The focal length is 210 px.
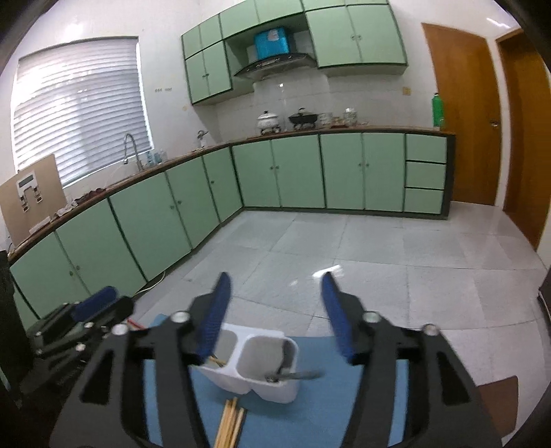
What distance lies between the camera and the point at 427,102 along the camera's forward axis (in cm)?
141.5

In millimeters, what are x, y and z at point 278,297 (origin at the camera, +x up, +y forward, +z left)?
(-401, 1143, -13)

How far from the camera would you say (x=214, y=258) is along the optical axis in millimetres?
1593

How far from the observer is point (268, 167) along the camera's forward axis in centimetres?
199.4

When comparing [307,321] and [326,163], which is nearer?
[307,321]

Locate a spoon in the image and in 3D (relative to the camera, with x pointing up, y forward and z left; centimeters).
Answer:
(289,375), at (-16.7, 19.3, -1.4)

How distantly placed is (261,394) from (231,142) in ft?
7.010

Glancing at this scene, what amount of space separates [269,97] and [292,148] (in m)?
0.873

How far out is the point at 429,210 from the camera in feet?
4.851

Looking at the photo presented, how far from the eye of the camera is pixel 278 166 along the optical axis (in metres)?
1.943

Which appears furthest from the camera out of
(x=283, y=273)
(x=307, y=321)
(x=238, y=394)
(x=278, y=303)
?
(x=283, y=273)

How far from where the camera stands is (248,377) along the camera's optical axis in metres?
0.227

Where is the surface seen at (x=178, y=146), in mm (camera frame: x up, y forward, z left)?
(869, 2027, 1077)

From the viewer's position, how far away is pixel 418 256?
117.5cm

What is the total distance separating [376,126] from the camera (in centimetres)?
147.9

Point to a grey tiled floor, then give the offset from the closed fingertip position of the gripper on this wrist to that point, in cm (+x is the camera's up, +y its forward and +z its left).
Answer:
(378,247), offset (-11.6, 122.7, -71.8)

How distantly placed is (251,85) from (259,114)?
373 millimetres

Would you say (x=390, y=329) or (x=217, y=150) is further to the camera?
(x=217, y=150)

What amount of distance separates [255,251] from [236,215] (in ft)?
2.660
